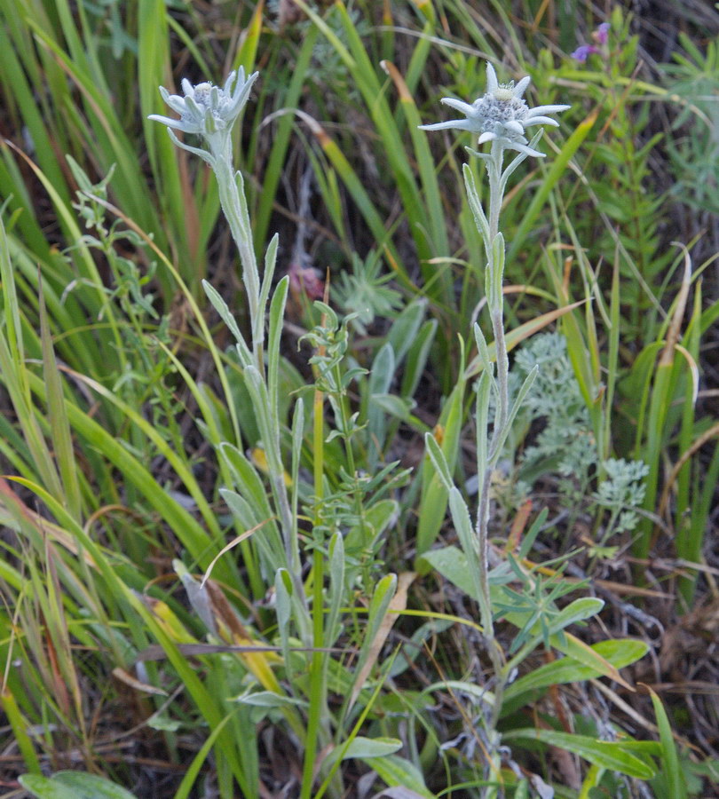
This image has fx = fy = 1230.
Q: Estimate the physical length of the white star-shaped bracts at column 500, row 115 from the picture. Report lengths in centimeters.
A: 4.1
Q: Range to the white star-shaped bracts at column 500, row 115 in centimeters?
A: 33.3
